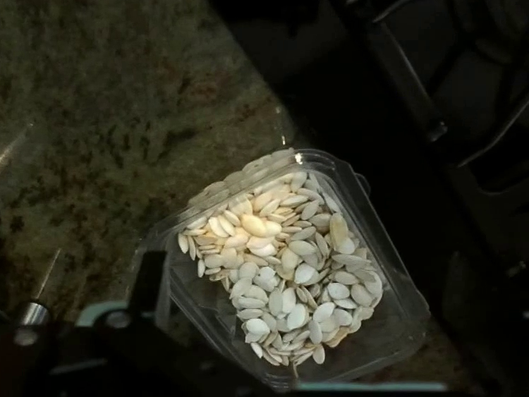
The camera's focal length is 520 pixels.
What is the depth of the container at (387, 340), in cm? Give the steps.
True size ≈ 14.9 cm
Opposite edges: (194, 326), (385, 232)
Apparent size = √((385 - 194)² + (326 - 232)²) = 213 px
Distance = focal length × true size / apparent size = 520 × 14.9 / 213 = 36.4 cm
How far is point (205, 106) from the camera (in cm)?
35.3
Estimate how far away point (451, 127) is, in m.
0.31
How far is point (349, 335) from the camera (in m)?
0.39
